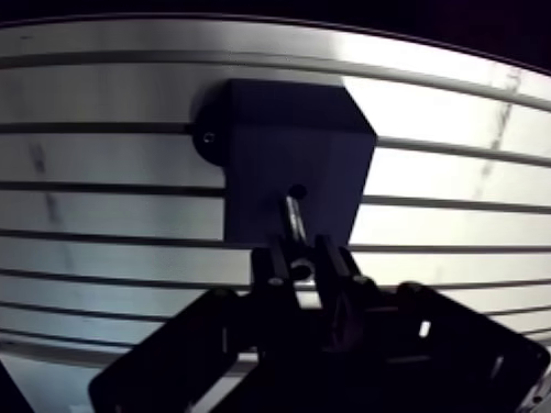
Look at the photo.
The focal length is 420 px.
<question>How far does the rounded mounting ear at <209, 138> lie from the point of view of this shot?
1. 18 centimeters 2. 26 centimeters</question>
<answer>2</answer>
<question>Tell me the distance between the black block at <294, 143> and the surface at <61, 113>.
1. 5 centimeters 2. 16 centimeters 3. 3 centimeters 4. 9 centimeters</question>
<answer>2</answer>
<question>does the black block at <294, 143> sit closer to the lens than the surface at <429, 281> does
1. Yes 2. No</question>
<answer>1</answer>
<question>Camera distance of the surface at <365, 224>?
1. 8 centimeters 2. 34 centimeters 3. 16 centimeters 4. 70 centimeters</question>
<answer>2</answer>
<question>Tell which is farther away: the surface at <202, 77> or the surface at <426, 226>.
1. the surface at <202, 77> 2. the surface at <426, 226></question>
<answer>2</answer>
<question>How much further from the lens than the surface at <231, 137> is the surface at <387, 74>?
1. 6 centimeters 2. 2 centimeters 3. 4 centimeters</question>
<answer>1</answer>
